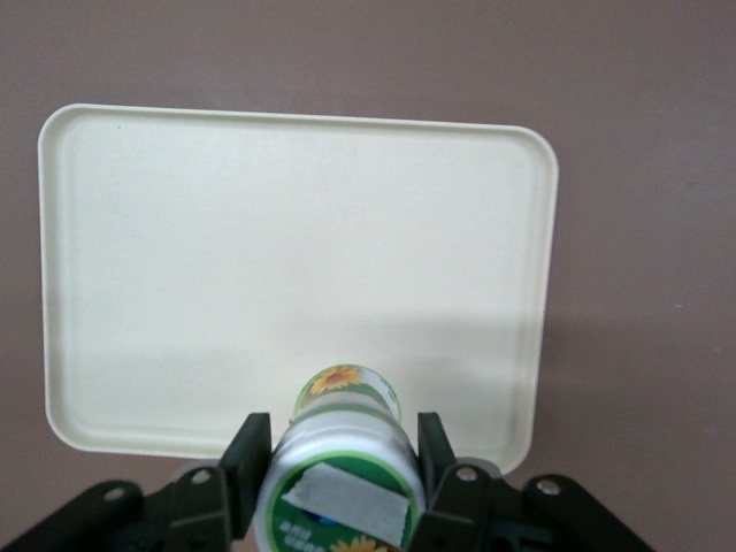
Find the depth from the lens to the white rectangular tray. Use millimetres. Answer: Approximately 348mm.
